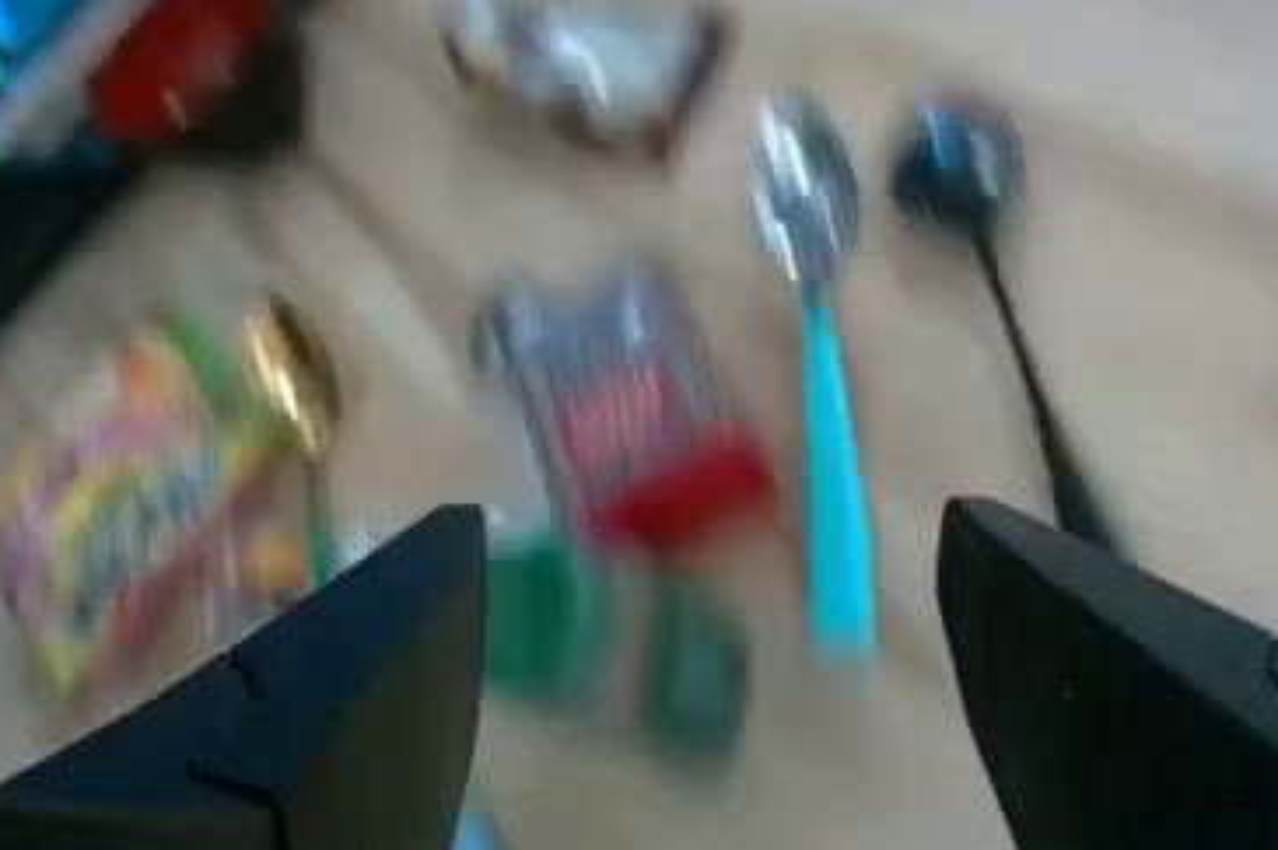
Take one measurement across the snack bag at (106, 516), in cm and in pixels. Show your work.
Real size ~ 12.4 cm
Opposite edges: (14, 609), (244, 379)
Size in the image = sqrt((244 - 14)**2 + (609 - 379)**2) = 325 px
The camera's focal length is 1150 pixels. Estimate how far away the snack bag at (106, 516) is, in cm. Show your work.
Depth = focal length * real size / size in the image = 1150 * 12.4 / 325 = 43.9 cm
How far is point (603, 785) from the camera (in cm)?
35.2
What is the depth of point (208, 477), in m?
0.440
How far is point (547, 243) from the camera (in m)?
0.467
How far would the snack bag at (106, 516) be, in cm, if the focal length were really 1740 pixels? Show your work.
Depth = focal length * real size / size in the image = 1740 * 12.4 / 325 = 66.4 cm
